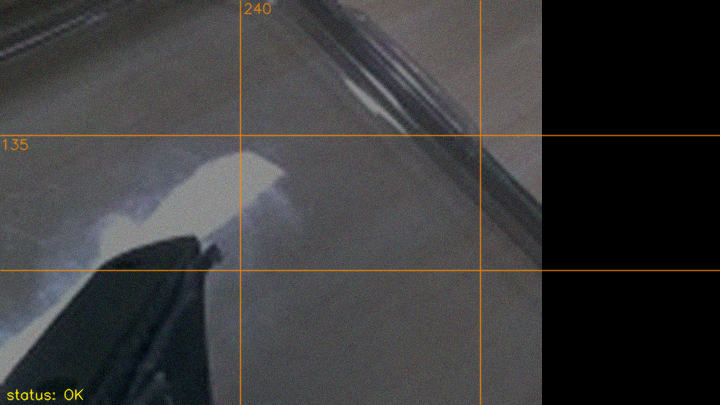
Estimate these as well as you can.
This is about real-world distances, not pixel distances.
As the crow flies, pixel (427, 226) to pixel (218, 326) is 1.9 inches.
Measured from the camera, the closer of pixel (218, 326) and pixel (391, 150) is pixel (218, 326).
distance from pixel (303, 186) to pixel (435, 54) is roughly 2.1 inches
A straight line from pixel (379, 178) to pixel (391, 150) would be 0.3 inches long.
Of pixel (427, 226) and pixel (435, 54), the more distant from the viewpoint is pixel (435, 54).
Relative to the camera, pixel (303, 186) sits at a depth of 6.6 inches.
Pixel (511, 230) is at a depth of 7.0 inches.
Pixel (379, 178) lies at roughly 6.9 inches from the camera.
